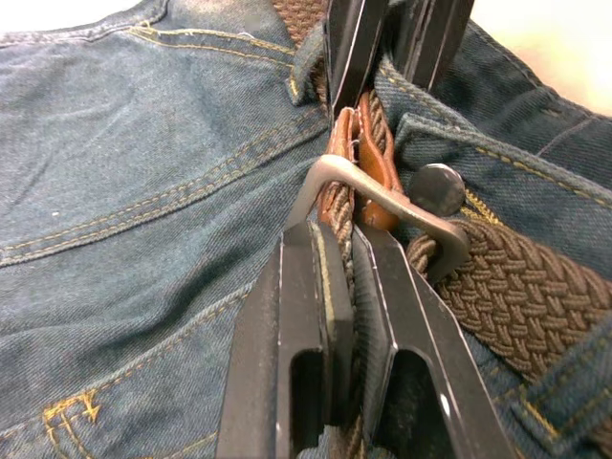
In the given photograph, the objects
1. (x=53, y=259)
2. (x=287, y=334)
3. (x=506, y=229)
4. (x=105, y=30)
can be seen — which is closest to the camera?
(x=287, y=334)

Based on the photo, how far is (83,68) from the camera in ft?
0.658

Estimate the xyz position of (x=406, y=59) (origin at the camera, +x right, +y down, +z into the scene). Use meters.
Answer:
(0.027, -0.046, 0.102)

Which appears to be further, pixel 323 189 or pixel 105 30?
pixel 105 30

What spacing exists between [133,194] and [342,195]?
10.3 cm

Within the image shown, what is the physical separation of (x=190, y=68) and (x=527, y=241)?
158 mm

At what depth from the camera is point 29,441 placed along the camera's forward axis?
4.32 inches

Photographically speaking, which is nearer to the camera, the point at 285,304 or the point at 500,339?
the point at 285,304

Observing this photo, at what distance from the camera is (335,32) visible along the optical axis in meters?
0.107

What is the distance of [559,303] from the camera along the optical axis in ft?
0.261

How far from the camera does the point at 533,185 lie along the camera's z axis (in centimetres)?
9.0

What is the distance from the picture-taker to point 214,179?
0.141 metres

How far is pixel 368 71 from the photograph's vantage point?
0.105 m

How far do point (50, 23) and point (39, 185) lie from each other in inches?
5.09

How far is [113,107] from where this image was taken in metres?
0.186

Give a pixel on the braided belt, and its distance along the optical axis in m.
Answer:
[516,276], 0.083 m

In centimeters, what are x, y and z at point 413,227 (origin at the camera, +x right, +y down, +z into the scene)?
(2.6, 0.0, 9.0)

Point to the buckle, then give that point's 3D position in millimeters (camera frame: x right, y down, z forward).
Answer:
(383,196), at (17, -7, 82)

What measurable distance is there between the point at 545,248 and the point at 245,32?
0.470ft
